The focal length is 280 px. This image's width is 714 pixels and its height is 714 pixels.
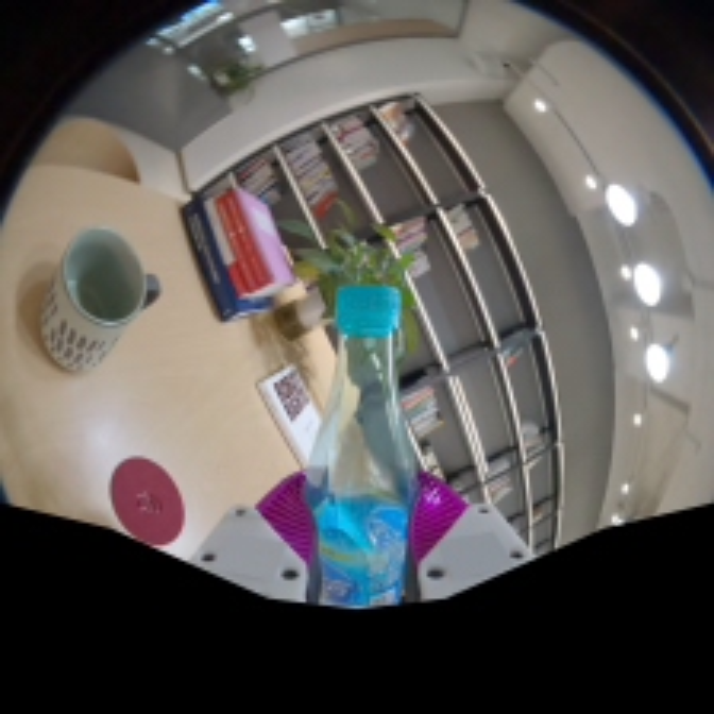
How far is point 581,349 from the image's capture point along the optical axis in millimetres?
2044

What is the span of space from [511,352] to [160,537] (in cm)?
223.3

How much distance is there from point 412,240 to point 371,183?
626 millimetres

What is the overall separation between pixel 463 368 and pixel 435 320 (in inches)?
18.23

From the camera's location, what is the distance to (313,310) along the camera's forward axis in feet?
2.247

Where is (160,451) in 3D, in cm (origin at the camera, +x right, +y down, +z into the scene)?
(-20.7, 10.0, 22.4)

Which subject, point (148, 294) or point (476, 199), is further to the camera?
point (476, 199)

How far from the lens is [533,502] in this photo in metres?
2.408

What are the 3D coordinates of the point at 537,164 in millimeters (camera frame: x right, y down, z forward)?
(1720, -1845, 1720)

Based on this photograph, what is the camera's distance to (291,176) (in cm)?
168.0

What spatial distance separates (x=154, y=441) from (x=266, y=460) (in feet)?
0.696

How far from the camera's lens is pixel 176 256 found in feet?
1.197

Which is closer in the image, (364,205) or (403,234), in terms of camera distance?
(403,234)

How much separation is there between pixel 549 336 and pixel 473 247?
1.089 metres

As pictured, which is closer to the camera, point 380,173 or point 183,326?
point 183,326

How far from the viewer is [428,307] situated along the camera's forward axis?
207.6 cm

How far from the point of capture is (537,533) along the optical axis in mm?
2512

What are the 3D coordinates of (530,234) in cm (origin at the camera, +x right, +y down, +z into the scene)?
(149.0, -105.2, 188.8)

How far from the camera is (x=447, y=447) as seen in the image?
2.309 metres

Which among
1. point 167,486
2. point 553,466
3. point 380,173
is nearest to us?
point 167,486

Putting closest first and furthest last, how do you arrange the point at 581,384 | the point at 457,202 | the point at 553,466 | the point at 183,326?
the point at 183,326 → the point at 457,202 → the point at 581,384 → the point at 553,466

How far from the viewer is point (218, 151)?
1.545 meters

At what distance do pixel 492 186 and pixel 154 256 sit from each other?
8.082 feet
